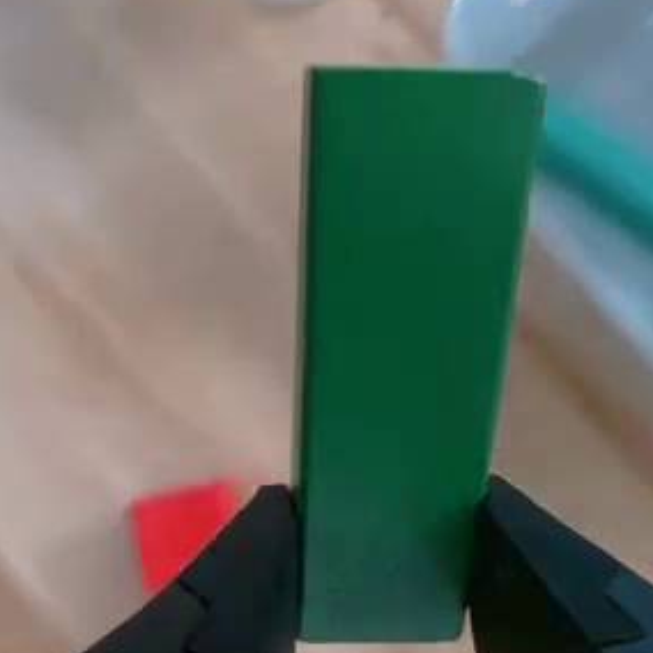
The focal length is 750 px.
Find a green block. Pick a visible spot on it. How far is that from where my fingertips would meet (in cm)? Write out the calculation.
Where the fingertips would meet: pixel (378, 512), depth ≈ 10.9 cm
Green block: pixel (419, 134), depth ≈ 8.1 cm
Forward = object depth - fingertip depth = 8.1 - 10.9 = -2.8 cm
Right of the fingertips ≈ 0.2 cm
Down from the fingertips ≈ -4.6 cm
Total distance = sqrt(forward^2 + right^2 + down^2) = sqrt((-2.8)^2 + 0.2^2 + (-4.6)^2) = 5.4 cm
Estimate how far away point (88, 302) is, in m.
0.26
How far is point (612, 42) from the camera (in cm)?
25.7
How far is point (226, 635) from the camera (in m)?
0.06
